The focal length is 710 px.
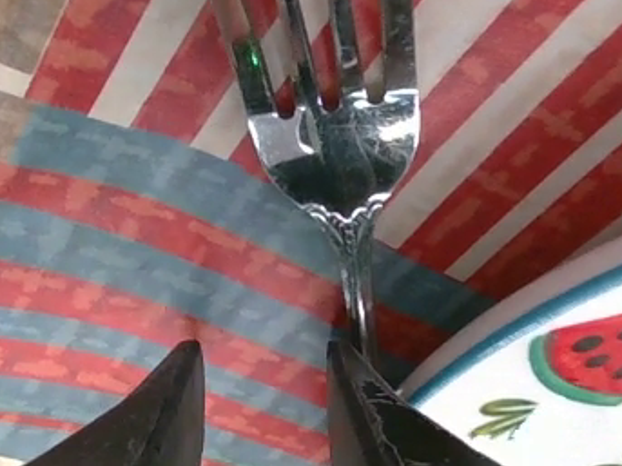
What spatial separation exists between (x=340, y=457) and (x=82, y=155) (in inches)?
2.59

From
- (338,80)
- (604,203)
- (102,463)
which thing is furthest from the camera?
(604,203)

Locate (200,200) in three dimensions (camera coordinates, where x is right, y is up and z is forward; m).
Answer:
(-0.020, 0.006, 0.125)

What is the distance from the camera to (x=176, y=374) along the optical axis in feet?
0.393

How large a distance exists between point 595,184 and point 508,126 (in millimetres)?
22

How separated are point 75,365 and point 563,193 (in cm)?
10.5

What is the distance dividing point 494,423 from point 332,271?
0.057 meters

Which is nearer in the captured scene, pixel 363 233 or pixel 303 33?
pixel 303 33

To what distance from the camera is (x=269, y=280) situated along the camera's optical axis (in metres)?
0.139

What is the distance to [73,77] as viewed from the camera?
0.101m

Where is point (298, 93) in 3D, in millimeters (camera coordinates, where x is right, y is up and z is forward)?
(-2, 21, 108)

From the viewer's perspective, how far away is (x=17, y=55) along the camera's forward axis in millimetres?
97

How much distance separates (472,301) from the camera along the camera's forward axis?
0.146 metres

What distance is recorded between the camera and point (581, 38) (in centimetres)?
10.9

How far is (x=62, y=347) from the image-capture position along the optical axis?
0.146 metres

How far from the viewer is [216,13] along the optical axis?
98mm

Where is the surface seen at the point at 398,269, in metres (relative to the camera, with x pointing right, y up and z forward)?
(0.017, -0.007, 0.138)

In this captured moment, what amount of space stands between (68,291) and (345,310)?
0.056 meters

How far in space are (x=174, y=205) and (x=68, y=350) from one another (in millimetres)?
46

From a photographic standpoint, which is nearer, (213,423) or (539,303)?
(539,303)

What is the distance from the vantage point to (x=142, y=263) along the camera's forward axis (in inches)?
5.27

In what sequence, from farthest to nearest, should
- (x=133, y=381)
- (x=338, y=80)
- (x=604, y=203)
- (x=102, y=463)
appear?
(x=133, y=381)
(x=604, y=203)
(x=338, y=80)
(x=102, y=463)

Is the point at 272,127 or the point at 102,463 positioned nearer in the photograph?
the point at 102,463
